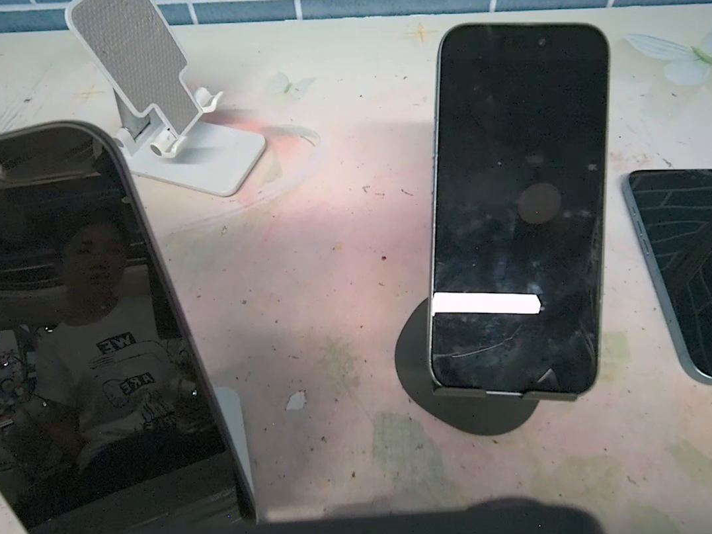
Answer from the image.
If the robot was trying to centre the dark round stand at (482, 416), did its aim overshoot to the left? -> yes
Were the dark round stand at (482, 416) exchanged with an item placed at the very middle of the picture, in which direction, right or left, would the item be carried? -> right
